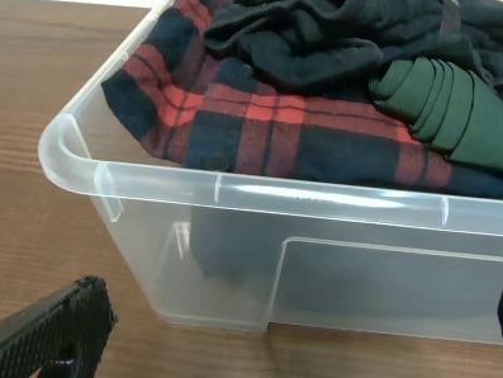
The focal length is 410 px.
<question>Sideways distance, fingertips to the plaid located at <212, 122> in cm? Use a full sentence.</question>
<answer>The left/right displacement of the plaid located at <212, 122> relative to the tool tip is 4.0cm to the left.</answer>
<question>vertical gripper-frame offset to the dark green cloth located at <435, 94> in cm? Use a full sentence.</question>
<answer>Relative to where the jaws point in the wrist view, the dark green cloth located at <435, 94> is 0.6cm up.</answer>
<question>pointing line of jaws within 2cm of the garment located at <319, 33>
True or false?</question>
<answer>false</answer>
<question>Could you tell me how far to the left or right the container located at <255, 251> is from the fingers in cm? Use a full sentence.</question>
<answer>The lateral move that lines the hand up with the container is 1.7cm to the left.</answer>
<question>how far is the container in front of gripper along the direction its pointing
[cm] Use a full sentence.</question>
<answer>In the pointing direction, the distance still to close between the jaws and the container is 7.5cm.</answer>
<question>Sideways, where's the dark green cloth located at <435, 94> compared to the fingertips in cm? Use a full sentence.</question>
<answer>Measured left/right from the fingertips, the dark green cloth located at <435, 94> sits 7.1cm to the right.</answer>
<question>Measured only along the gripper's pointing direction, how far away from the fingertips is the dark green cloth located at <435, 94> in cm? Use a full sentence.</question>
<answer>The approach-axis offset between the TCP and the dark green cloth located at <435, 94> is 13.0cm.</answer>
